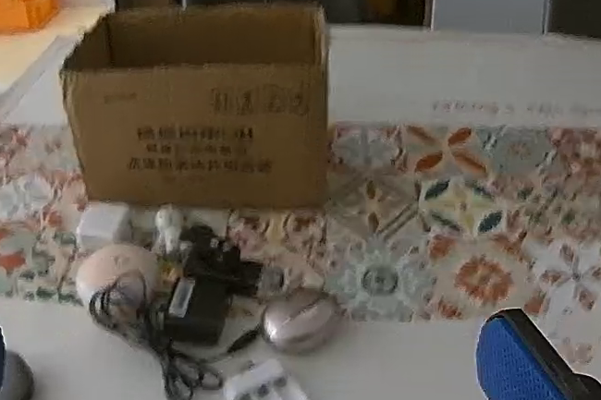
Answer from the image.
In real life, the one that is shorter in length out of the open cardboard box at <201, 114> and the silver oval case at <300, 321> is the silver oval case.
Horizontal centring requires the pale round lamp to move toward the right.
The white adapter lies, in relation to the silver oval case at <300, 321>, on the left side of it in the image.
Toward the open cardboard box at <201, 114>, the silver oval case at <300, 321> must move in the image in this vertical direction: up.
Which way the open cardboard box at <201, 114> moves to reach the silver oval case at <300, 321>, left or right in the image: right.
